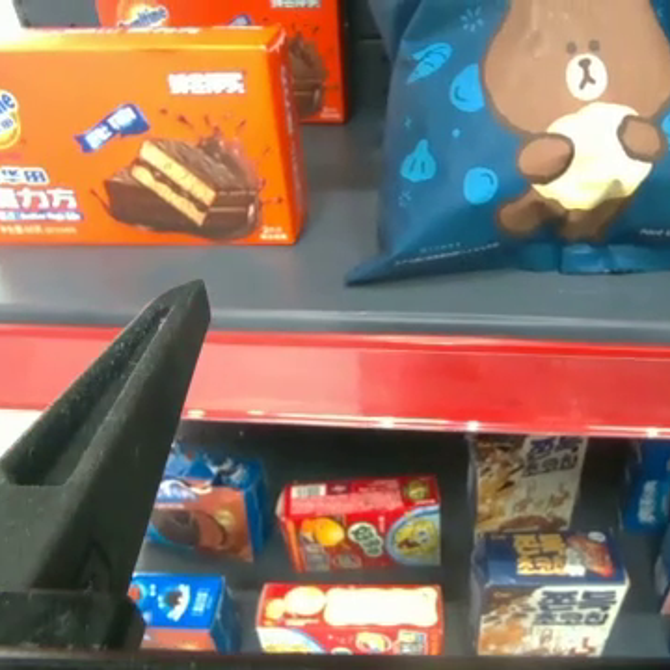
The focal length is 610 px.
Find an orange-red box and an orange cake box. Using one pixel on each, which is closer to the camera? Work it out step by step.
Orange-red box: pixel (315, 616), depth ≈ 50.5 cm
Orange cake box: pixel (118, 140), depth ≈ 29.0 cm
Comparison: 29.0 < 50.5
Answer: orange cake box
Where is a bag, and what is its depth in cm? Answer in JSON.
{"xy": [564, 168], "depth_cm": 25.6}
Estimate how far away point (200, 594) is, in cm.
52.0
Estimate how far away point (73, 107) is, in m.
0.281
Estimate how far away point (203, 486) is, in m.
0.605
